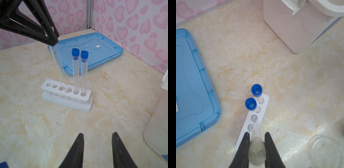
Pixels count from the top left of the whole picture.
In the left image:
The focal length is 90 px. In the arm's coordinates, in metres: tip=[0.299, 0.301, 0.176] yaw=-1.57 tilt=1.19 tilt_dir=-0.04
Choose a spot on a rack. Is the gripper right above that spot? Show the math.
Rack: pixel (65, 100)
Going straight down, the gripper lands at: (89, 158)
Gap right in the image ≈ -0.080 m
Gap up in the image ≈ 0.132 m
Image right, in the arm's axes = (cos(yaw), sin(yaw)) = (cos(-1.57), sin(-1.57)) = (0.001, -1.000)
Image up, in the arm's axes = (-sin(yaw), cos(yaw)) = (1.000, 0.001)
Move = gap right × image right + gap up × image up = -0.080 × (0.001, -1.000) + 0.132 × (1.000, 0.001) = (0.132, 0.080) m
Goal = tip + move = (0.299, 0.301) + (0.132, 0.080) = (0.431, 0.381) m
Distance to move = √(0.132² + 0.080²) = 0.154 m
Lined up (within 0.02 m)? 0.154 ≥ 0.02, so no
